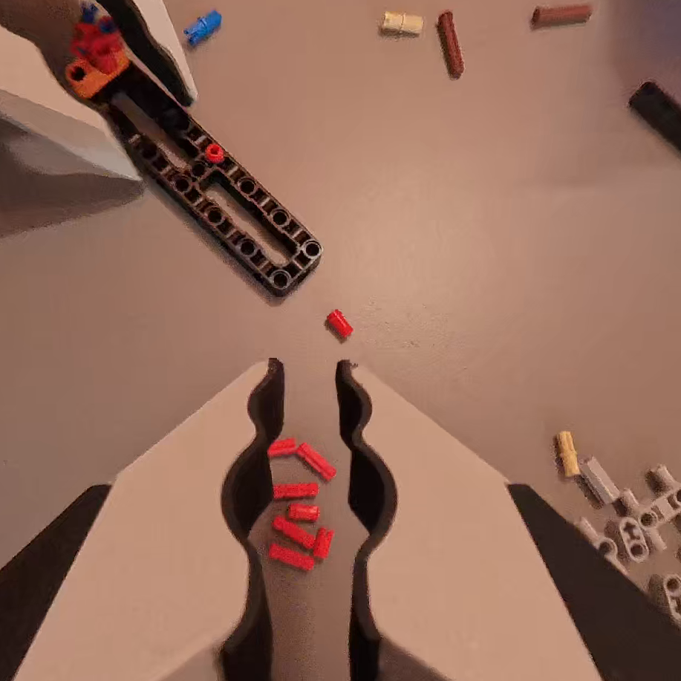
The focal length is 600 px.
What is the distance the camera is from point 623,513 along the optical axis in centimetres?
21.3

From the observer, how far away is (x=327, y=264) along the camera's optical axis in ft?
0.739

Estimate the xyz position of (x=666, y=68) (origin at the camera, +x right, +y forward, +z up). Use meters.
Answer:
(0.131, 0.268, 0.105)

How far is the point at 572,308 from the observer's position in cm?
23.3

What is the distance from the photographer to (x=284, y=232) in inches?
8.56

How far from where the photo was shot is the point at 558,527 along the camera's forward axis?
8.5 centimetres

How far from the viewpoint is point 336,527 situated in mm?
199

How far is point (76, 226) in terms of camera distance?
21.6 cm

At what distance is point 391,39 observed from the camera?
25.4 centimetres

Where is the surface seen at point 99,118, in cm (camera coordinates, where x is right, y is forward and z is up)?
(-7.5, 19.4, 6.6)

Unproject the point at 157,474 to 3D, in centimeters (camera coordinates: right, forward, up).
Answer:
(-2.9, 9.2, -2.2)

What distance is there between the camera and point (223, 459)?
0.317 feet
